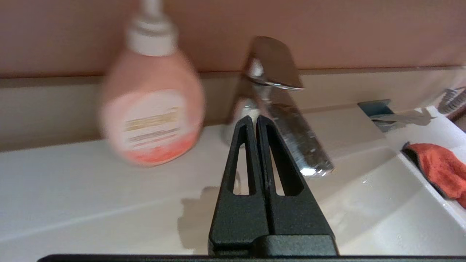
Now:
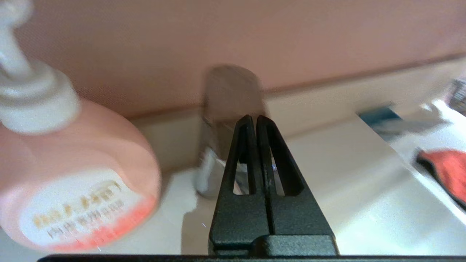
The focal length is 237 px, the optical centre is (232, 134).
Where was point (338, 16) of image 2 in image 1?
[351, 14]
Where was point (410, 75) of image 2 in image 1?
[405, 75]
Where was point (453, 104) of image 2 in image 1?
[441, 108]
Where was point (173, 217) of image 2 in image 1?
[205, 157]
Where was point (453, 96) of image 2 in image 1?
[443, 101]
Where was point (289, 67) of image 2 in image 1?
[309, 50]
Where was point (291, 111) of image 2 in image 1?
[304, 90]
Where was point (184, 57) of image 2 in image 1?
[236, 29]
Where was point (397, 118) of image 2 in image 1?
[391, 113]
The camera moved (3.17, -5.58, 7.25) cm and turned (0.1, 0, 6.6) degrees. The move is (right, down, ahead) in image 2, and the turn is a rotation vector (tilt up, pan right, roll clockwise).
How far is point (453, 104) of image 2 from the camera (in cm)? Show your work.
Same point in image 1: (441, 108)
Lens distortion: too large to triangulate
Depth ≈ 51.1 cm
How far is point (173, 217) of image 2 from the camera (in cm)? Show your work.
Same point in image 1: (205, 157)
Lens distortion: small
Corrected for the turn = (205, 157) rotated by (-0.1, 0, -6.6) degrees = (208, 160)
Disparity in y = 160 - 217 = -57 px
Pixels from centre = 160 - 134 = 26 px
Depth = (focal length × move down - pixels from centre × move ahead) / disparity = (237 × (-5.58) - 26 × 7.25) / (-57) = (-1322.46 - 188.5) / (-57) = -1510.96 / (-57) = 26.5 cm
